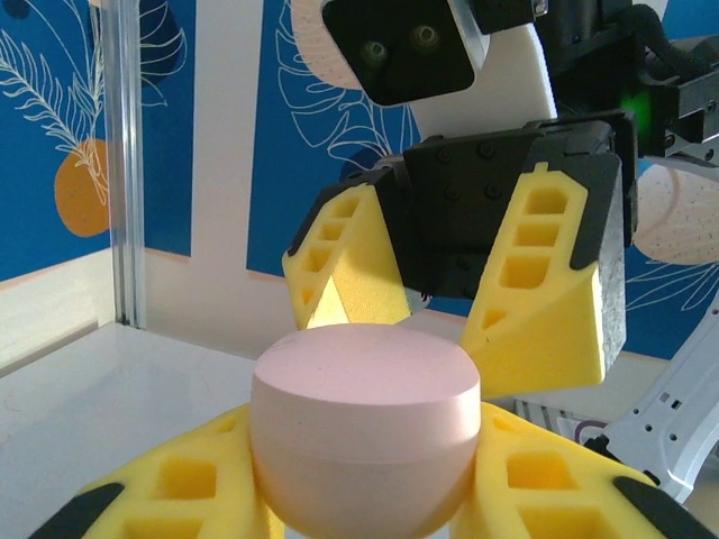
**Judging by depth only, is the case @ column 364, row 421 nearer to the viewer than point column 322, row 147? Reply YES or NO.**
YES

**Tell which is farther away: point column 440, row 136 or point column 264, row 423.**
point column 440, row 136

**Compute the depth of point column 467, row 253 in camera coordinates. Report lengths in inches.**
6.9 inches

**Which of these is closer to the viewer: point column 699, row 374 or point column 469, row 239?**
point column 469, row 239

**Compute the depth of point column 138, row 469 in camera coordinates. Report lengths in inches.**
2.6 inches

